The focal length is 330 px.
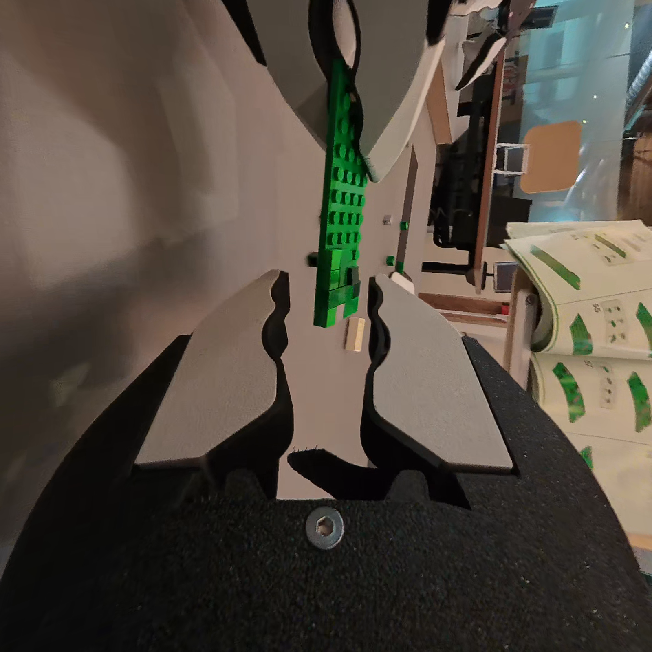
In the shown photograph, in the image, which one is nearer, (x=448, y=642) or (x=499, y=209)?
(x=448, y=642)

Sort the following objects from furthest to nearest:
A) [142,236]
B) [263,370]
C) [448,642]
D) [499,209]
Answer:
[499,209]
[142,236]
[263,370]
[448,642]

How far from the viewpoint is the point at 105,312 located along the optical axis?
0.376ft

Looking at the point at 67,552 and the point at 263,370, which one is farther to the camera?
the point at 263,370

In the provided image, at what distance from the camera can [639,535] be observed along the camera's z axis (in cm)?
39.1

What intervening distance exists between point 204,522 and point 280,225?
0.173 metres

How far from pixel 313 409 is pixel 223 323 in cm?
19.1

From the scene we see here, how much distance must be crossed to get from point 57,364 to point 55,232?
40 millimetres

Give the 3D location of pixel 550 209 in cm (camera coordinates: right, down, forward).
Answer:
(246.6, -128.7, 349.1)

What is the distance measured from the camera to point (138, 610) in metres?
0.045

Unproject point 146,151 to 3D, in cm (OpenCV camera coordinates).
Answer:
(-6.6, -6.5, 11.7)

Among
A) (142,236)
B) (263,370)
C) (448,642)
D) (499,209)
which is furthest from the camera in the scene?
(499,209)

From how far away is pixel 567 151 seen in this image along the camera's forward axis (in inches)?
60.42

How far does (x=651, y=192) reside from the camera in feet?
10.236

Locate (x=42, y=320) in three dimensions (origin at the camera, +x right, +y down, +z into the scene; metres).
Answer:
(-0.085, -0.002, 0.099)

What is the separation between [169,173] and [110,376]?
80mm

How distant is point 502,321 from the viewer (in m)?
2.290

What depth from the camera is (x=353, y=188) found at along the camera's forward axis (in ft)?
0.439

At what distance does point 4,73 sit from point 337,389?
0.924 feet

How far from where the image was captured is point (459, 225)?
1648mm

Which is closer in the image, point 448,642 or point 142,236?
point 448,642

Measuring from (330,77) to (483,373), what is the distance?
110 millimetres

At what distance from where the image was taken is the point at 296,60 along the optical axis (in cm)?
10.7
